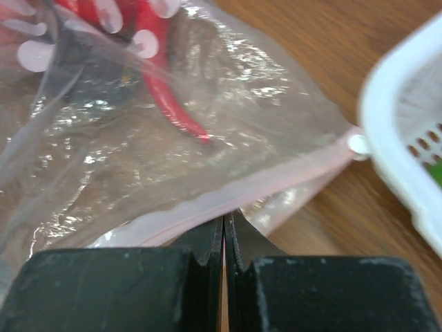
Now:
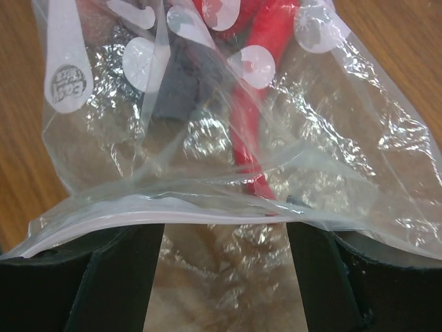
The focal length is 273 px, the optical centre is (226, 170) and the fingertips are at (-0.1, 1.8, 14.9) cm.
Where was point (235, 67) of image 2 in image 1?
[132, 50]
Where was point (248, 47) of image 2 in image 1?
[136, 34]
